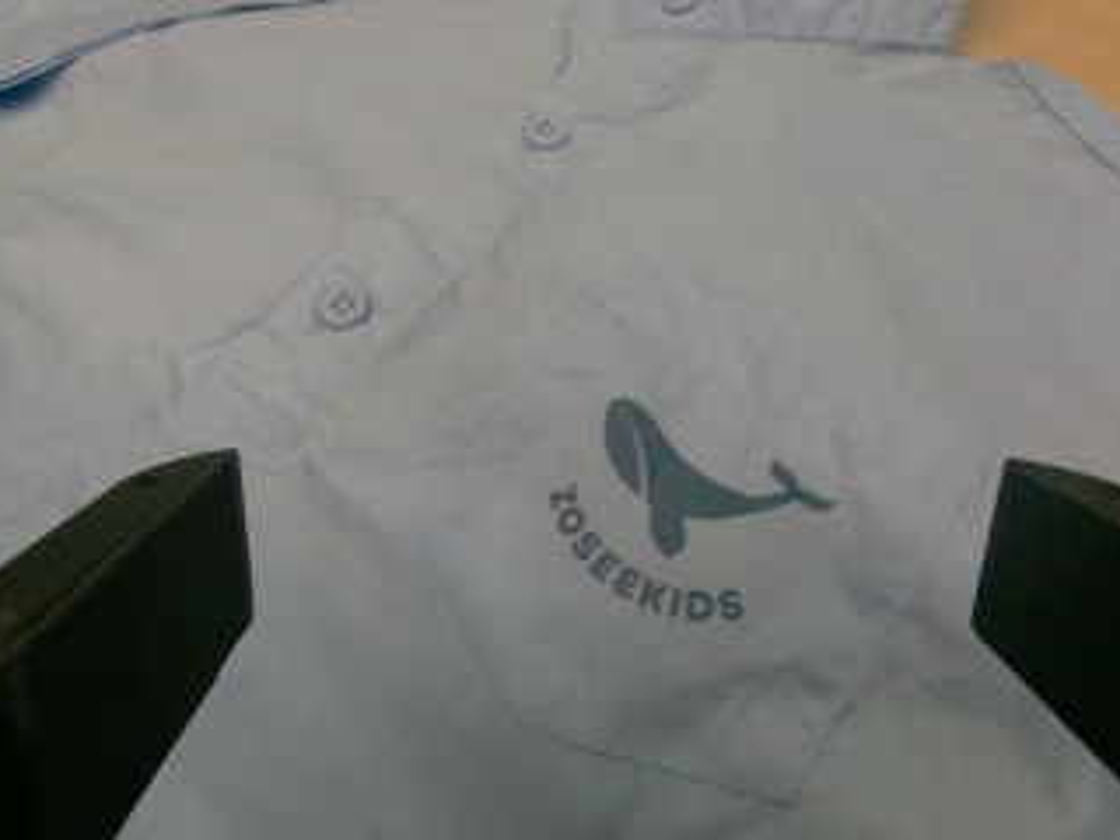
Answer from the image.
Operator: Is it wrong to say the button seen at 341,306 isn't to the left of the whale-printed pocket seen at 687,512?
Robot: yes
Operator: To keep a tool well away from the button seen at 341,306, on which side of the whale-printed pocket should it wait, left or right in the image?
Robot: right
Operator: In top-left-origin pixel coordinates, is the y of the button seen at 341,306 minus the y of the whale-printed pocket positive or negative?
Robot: negative
